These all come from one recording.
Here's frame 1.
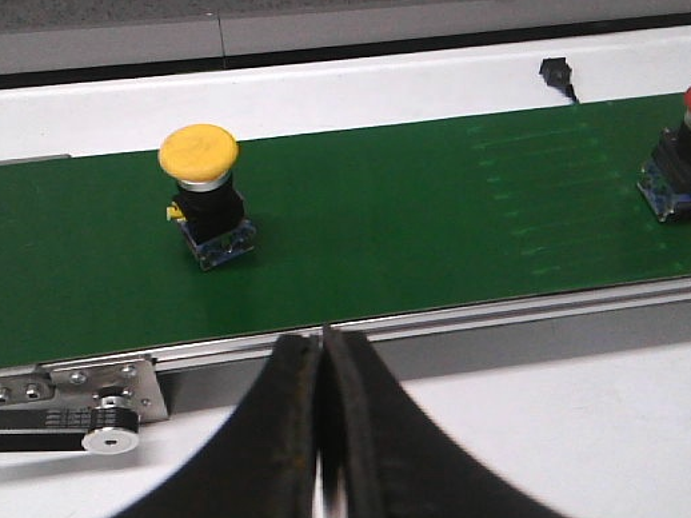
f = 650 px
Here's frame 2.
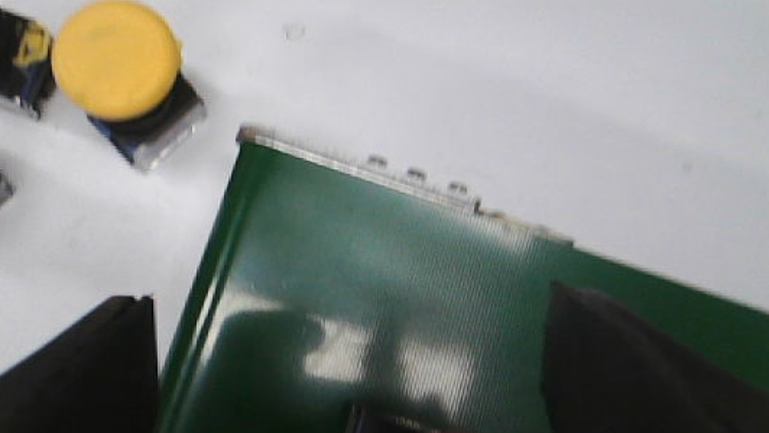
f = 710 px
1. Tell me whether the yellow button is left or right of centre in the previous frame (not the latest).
left
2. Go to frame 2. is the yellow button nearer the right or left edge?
left
